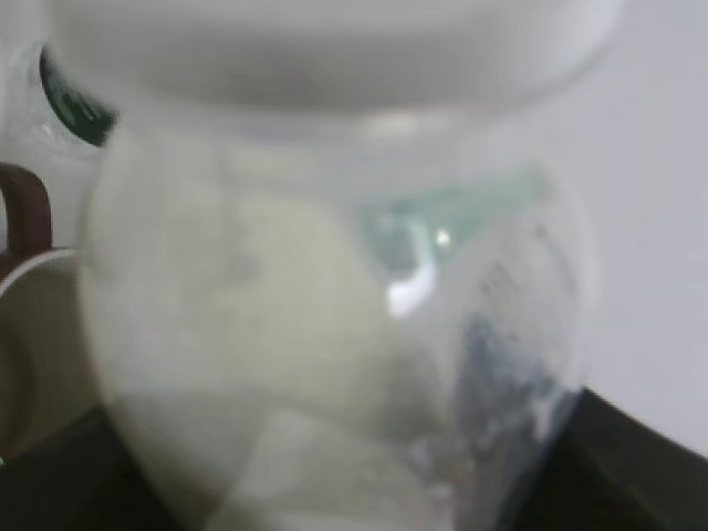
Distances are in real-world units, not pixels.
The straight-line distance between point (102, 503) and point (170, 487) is 1.8 centimeters.
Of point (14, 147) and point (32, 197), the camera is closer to point (32, 197).
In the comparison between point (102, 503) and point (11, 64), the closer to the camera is point (102, 503).
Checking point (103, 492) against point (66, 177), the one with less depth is point (103, 492).
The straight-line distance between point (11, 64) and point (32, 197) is 11.2 centimeters.
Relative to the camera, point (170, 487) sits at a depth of 7.6 centimeters.
